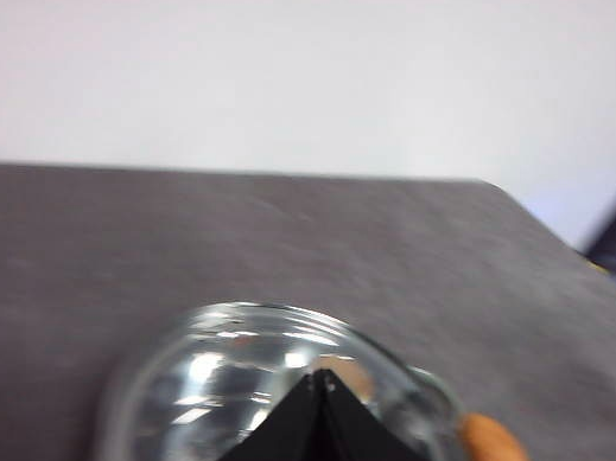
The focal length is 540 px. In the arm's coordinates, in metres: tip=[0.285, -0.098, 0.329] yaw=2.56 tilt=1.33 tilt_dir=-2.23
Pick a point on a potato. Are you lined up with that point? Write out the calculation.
Potato: at (494, 453)
Spot straight below the gripper: below the image
Offset right in the image ≈ 0.244 m
Offset up in the image ≈ 0.217 m
Image right, in the arm's axes = (cos(yaw), sin(yaw)) = (cos(2.56), sin(2.56)) = (-0.836, 0.549)
Image up, in the arm's axes = (-sin(yaw), cos(yaw)) = (-0.549, -0.836)
Move = offset right × image right + offset up × image up = 0.244 × (-0.836, 0.549) + 0.217 × (-0.549, -0.836) = (-0.323, -0.047) m
New position = tip + move = (0.285, -0.098) + (-0.323, -0.047) = (-0.038, -0.145) m
Distance to move = √((-0.323)² + (-0.047)²) = 0.326 m
Lined up (within 0.02 m)? 0.326 ≥ 0.02, so no
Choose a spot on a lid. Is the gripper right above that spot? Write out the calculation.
Lid: at (233, 390)
Spot straight below the gripper: below the image
Offset right in the image ≈ -0.001 m
Offset up in the image ≈ 0.185 m
Image right, in the arm's axes = (cos(yaw), sin(yaw)) = (cos(2.56), sin(2.56)) = (-0.836, 0.549)
Image up, in the arm's axes = (-sin(yaw), cos(yaw)) = (-0.549, -0.836)
Move = offset right × image right + offset up × image up = -0.001 × (-0.836, 0.549) + 0.185 × (-0.549, -0.836) = (-0.101, -0.155) m
New position = tip + move = (0.285, -0.098) + (-0.101, -0.155) = (0.184, -0.253) m
Distance to move = √((-0.101)² + (-0.155)²) = 0.185 m
Lined up (within 0.02 m)? 0.185 ≥ 0.02, so no
